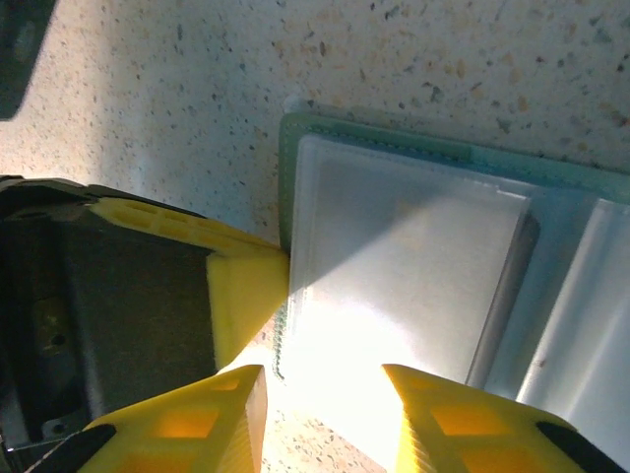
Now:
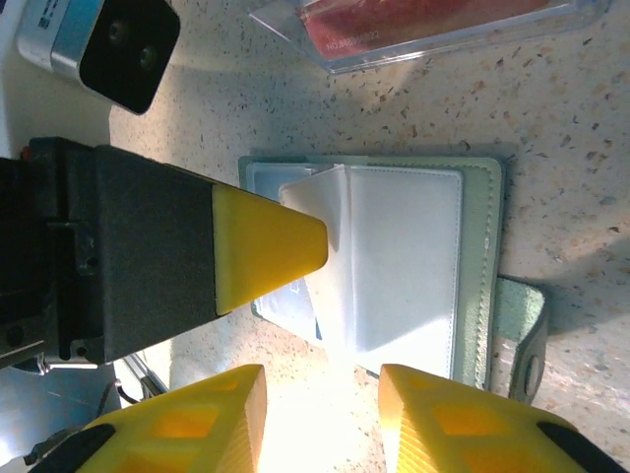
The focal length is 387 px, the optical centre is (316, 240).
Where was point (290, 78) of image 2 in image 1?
out of view
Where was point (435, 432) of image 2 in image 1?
on the gripper
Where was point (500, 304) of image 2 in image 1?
out of view
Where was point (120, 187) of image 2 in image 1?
moved
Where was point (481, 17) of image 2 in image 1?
out of view
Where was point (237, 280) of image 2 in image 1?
moved
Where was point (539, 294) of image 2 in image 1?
out of view
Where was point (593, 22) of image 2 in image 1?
out of view
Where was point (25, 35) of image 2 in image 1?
out of view
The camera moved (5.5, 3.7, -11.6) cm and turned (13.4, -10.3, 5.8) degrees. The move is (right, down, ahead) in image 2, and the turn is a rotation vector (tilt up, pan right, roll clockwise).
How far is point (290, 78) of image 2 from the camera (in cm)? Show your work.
Match in image 1: out of view, so can't triangulate
Depth ~ 19.7 cm
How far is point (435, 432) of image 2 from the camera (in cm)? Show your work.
Match in image 1: it moves with the camera, so can't triangulate
Depth ~ 6.0 cm
